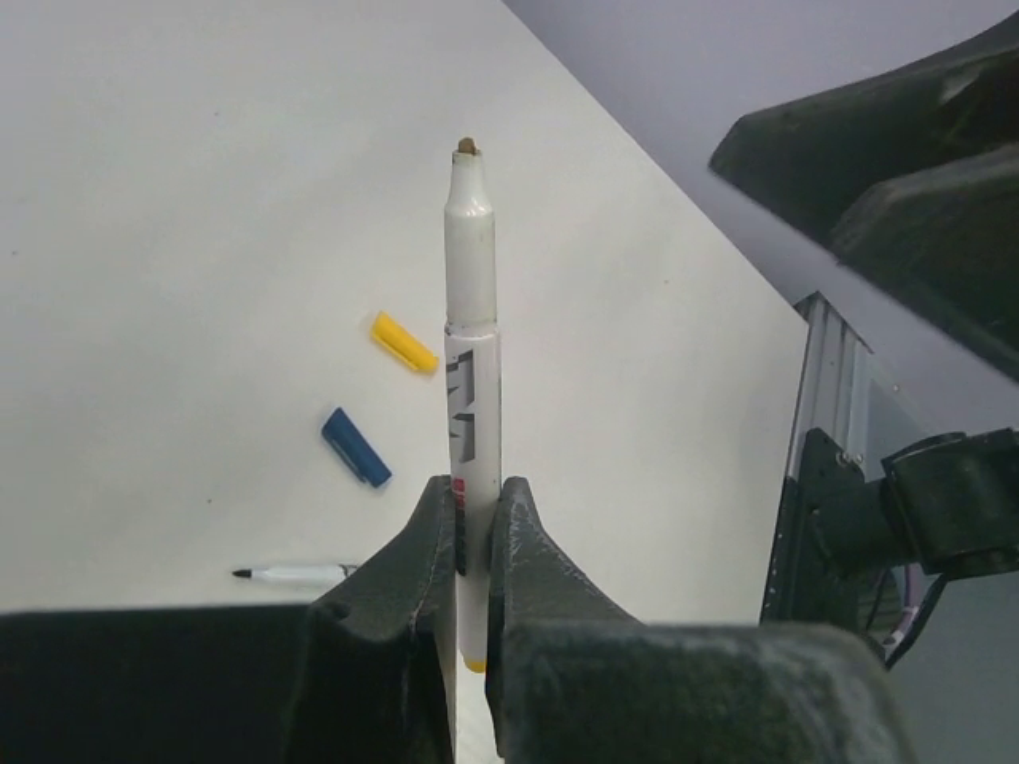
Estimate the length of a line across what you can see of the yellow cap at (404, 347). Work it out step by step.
Physical size ≈ 4.0 cm
Edge pixels: (374, 321), (432, 370)
Size in pixels = √((432 − 374)² + (370 − 321)²) = 76 px
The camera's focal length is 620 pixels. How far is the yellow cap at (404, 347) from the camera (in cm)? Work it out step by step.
Distance = focal length × physical size / size in pixels = 620 × 4.0 / 76 = 32.6 cm
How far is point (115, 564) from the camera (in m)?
0.23
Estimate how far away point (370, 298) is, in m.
0.34
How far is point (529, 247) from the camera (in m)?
0.44
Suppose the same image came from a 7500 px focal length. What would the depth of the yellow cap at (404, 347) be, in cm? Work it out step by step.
Distance = focal length × physical size / size in pixels = 7500 × 4.0 / 76 = 394.7 cm
